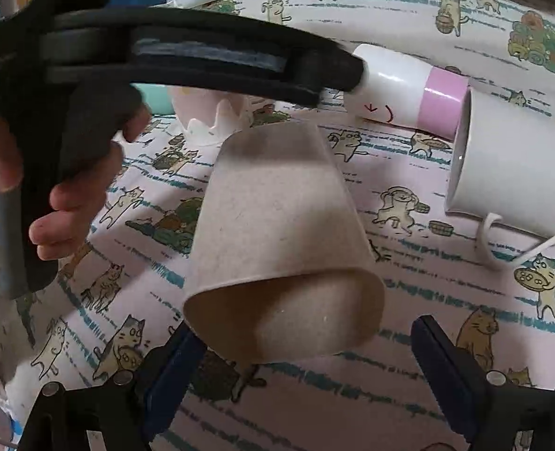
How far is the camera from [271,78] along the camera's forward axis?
0.259 feet

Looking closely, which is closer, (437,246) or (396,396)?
(396,396)

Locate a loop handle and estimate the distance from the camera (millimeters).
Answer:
(484, 241), 132 millimeters

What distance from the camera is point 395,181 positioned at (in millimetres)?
200

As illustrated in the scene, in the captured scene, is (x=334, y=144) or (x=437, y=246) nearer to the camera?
(x=437, y=246)

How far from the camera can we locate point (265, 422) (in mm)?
105

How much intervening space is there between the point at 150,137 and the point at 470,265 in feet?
1.23

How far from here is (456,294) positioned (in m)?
0.13

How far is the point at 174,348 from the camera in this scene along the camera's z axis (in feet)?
0.28

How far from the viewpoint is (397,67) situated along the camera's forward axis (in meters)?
0.21

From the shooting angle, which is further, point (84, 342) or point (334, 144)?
point (334, 144)

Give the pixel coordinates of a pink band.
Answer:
(443, 102)

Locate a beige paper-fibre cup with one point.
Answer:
[281, 247]

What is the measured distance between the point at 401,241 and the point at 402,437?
0.11 metres

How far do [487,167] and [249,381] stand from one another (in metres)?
0.16

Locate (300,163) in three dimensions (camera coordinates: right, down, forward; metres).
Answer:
(0.009, -0.024, 0.112)

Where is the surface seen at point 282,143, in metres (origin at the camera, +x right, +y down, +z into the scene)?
(0.002, -0.037, 0.127)

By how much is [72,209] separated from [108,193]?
17.6cm

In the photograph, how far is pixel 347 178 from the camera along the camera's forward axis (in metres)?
0.21

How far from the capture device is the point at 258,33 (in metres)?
0.07
